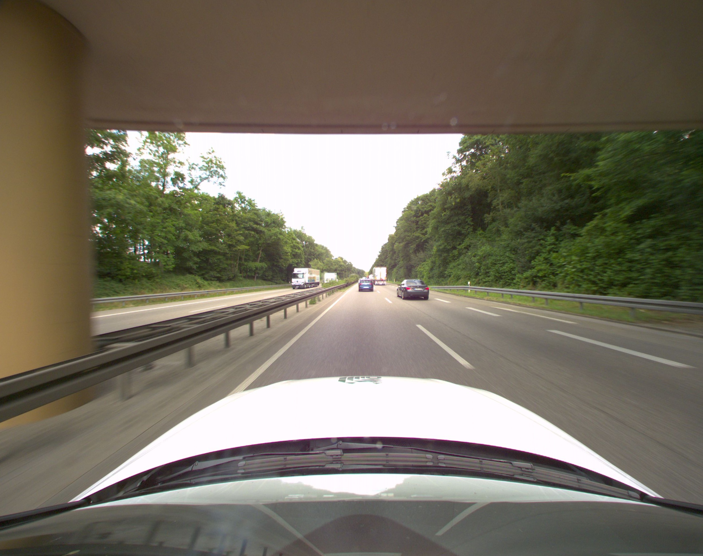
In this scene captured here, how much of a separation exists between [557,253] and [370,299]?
466 inches

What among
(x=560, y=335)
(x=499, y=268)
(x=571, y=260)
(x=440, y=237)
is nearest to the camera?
(x=560, y=335)

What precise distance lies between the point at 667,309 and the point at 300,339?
10422 millimetres

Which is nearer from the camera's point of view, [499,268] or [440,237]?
[499,268]

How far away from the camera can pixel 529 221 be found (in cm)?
1979

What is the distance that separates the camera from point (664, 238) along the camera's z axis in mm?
10340

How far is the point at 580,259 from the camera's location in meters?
13.7

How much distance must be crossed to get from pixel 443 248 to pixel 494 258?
12.1m

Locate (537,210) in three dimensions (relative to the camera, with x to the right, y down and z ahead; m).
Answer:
(12.85, -4.60, 18.65)

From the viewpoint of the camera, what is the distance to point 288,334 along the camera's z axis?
721 cm

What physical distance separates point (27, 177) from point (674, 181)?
17933 mm

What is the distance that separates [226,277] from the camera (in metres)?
39.5

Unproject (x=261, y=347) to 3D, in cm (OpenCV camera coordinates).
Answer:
(-214, 159, 595)

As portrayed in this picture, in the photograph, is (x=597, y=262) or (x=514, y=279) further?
(x=514, y=279)

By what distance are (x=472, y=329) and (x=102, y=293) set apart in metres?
26.2

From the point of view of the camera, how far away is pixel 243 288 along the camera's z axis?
3691 centimetres

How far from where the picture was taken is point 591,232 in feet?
45.6

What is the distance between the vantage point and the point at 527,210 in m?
19.2

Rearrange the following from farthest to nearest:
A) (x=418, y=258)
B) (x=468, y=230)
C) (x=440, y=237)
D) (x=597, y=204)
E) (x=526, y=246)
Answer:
(x=418, y=258), (x=440, y=237), (x=468, y=230), (x=526, y=246), (x=597, y=204)

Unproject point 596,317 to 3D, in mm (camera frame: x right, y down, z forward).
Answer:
(8689, 1468, 9530)

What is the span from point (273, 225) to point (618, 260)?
46.9m

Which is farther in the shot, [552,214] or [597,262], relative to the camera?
[552,214]

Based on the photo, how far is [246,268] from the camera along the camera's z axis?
4791cm
